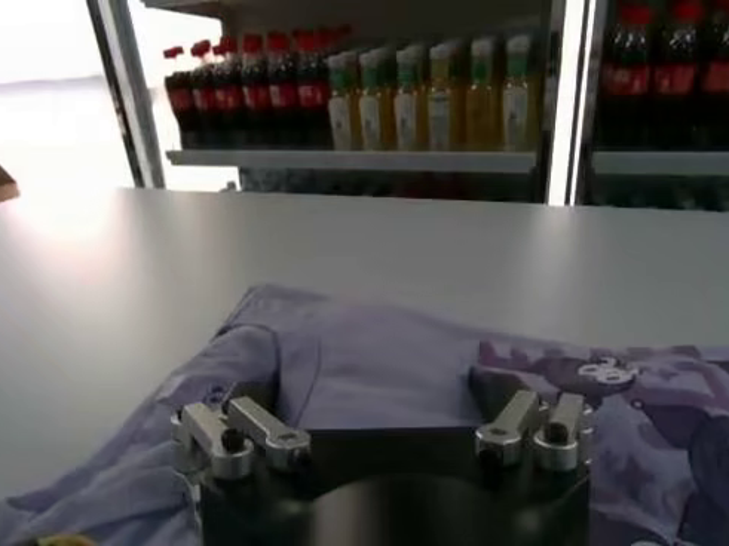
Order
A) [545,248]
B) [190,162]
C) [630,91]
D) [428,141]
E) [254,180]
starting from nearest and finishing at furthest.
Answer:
1. [545,248]
2. [630,91]
3. [428,141]
4. [190,162]
5. [254,180]

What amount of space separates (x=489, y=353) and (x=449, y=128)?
812 mm

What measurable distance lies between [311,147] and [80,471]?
992mm

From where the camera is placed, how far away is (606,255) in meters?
0.361

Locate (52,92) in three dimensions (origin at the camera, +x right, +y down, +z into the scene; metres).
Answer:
(-1.344, -0.777, 2.118)

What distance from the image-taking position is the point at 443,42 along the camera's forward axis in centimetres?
101.2

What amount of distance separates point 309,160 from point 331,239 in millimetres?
711

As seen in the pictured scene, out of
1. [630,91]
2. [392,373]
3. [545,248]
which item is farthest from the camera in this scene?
[630,91]

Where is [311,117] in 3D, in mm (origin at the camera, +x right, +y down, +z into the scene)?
(-118, -342, 1091)

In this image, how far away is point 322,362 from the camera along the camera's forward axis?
10.05 inches

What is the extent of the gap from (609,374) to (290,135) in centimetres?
99.7

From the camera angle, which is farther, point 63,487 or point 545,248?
point 545,248

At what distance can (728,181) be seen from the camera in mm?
1015

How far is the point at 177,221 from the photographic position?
20.00 inches

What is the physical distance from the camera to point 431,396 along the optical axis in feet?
0.808

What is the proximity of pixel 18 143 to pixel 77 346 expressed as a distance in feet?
8.428

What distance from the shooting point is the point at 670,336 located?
26.9 cm

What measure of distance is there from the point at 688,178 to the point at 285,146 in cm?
87.8

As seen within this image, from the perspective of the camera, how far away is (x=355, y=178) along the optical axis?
132.1 centimetres

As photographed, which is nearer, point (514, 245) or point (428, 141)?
point (514, 245)

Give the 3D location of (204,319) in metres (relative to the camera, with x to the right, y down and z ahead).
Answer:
(-0.106, 0.031, 0.326)

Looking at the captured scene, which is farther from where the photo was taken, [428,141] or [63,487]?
[428,141]

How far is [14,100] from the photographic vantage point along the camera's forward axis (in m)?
2.214
